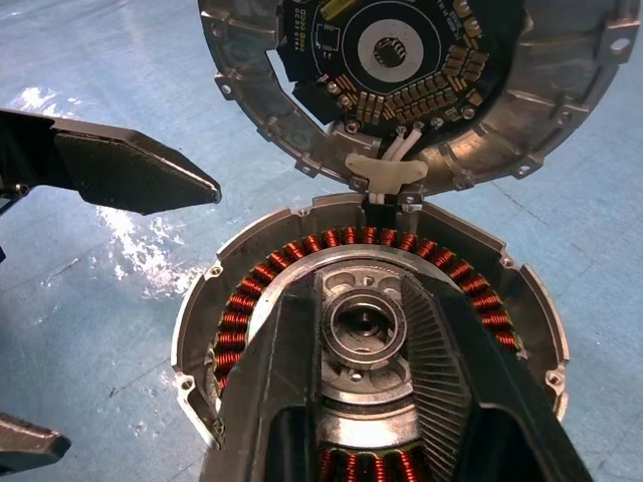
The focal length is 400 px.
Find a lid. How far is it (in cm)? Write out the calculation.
Location: (465, 90)
Edges: (236, 100), (598, 100)
Size in the image = 598 - 236 = 362 px
Real size ≈ 8.8 cm
Depth = focal length · real size / size in the image = 400 · 8.8 / 362 = 9.7 cm
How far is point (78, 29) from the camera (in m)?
0.367
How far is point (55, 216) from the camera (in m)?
0.197
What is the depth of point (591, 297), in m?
0.153
